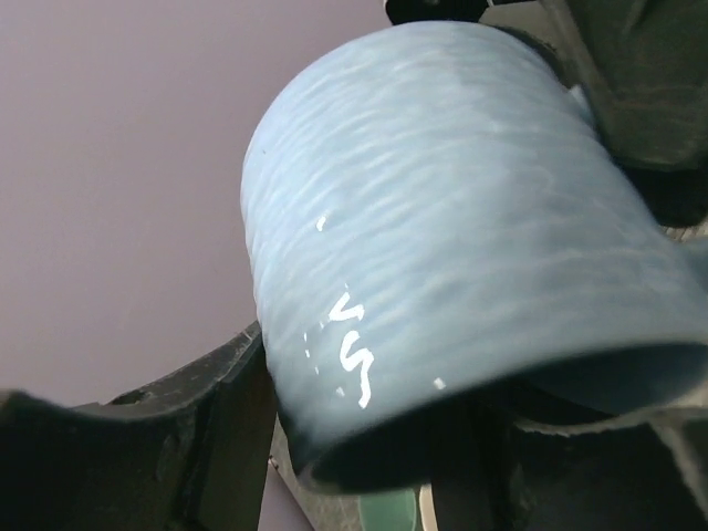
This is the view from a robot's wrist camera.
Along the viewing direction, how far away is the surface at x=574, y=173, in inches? About 3 inches from the camera.
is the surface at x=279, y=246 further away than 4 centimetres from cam yes
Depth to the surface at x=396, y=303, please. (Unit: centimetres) Around 8 centimetres.
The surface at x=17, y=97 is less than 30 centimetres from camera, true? no
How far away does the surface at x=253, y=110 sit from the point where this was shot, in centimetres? Depth: 63 centimetres.
